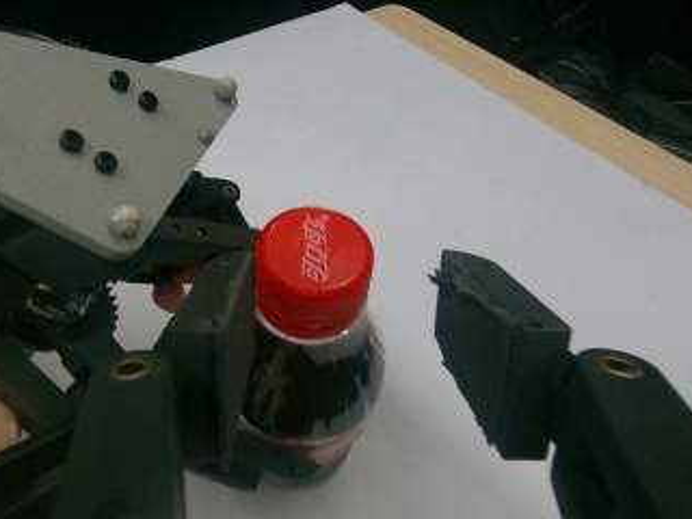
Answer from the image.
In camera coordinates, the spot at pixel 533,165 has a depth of 42.1 cm.
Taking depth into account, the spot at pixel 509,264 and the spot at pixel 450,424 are 13.2 cm apart.
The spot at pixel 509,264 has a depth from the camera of 34.7 cm.
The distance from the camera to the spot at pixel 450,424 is 26.8 cm.
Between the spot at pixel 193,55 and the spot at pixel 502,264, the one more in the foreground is the spot at pixel 502,264.
